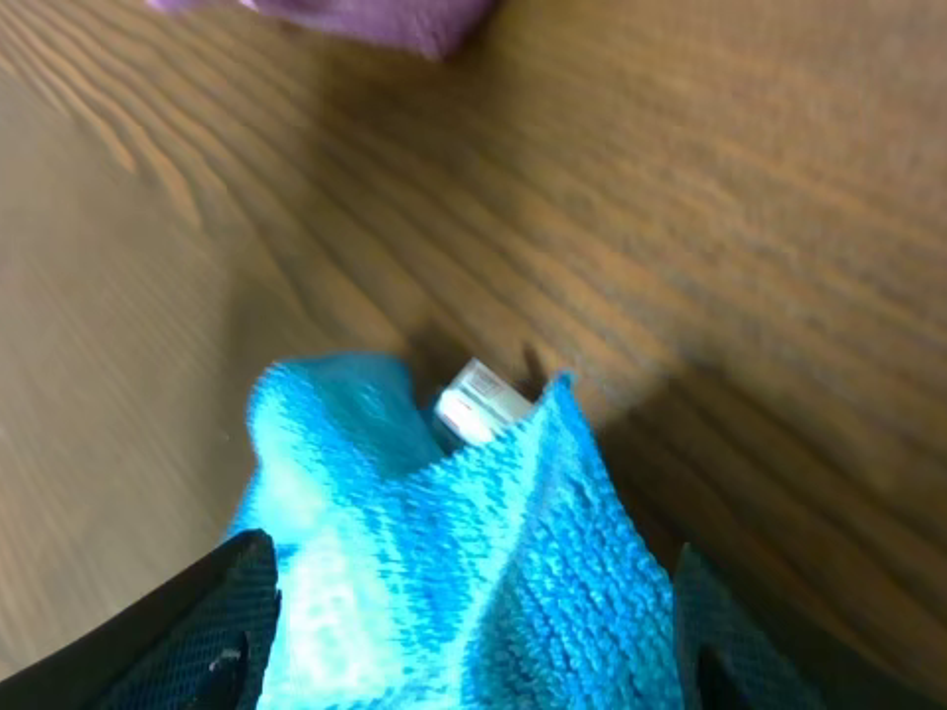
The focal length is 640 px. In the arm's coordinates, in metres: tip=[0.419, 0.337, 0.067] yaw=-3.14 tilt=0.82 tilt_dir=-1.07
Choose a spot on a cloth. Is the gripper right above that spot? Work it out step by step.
Cloth: pixel (476, 588)
Going straight down, the gripper lands at: (551, 573)
Offset right in the picture ≈ -0.016 m
Offset up in the picture ≈ -0.003 m
Picture right, in the arm's axes = (cos(yaw), sin(yaw)) = (cos(-3.14), sin(-3.14)) = (-1.000, -0.002)
Picture up, in the arm's axes = (-sin(yaw), cos(yaw)) = (0.002, -1.000)
Move = offset right × picture right + offset up × picture up = -0.016 × (-1.000, -0.002) + (-0.003) × (0.002, -1.000) = (0.016, 0.003) m
New position = tip + move = (0.419, 0.337) + (0.016, 0.003) = (0.435, 0.340) m
Length of the move = √(0.016² + 0.003²) = 0.016 m
Lined up (within 0.02 m)? 0.016 < 0.02, so yes
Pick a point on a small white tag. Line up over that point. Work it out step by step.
Small white tag: pixel (482, 405)
Going straight down, the gripper lands at: (551, 573)
Offset right in the picture ≈ -0.029 m
Offset up in the picture ≈ 0.040 m
Picture right, in the arm's axes = (cos(yaw), sin(yaw)) = (cos(-3.14), sin(-3.14)) = (-1.000, -0.002)
Picture up, in the arm's axes = (-sin(yaw), cos(yaw)) = (0.002, -1.000)
Move = offset right × picture right + offset up × picture up = -0.029 × (-1.000, -0.002) + 0.040 × (0.002, -1.000) = (0.029, -0.040) m
New position = tip + move = (0.419, 0.337) + (0.029, -0.040) = (0.448, 0.297) m
Length of the move = √(0.029² + (-0.040)²) = 0.049 m
Lined up to begin with (within 0.02 m)? 0.049 ≥ 0.02, so no
